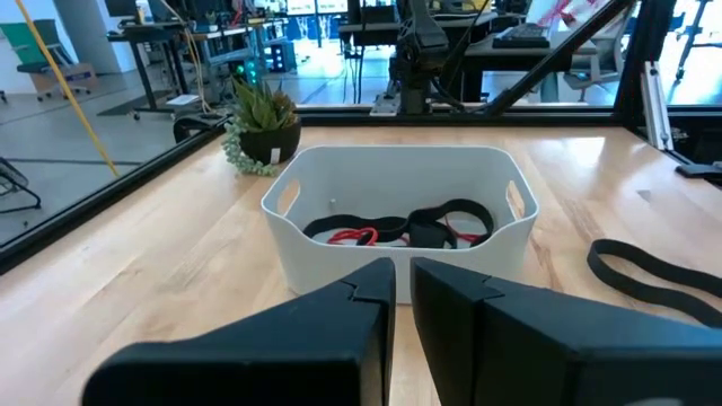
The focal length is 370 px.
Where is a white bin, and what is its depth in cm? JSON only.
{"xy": [372, 182], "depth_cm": 37.1}
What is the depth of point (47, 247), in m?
0.380
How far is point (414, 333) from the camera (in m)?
0.259
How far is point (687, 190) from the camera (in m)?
0.412
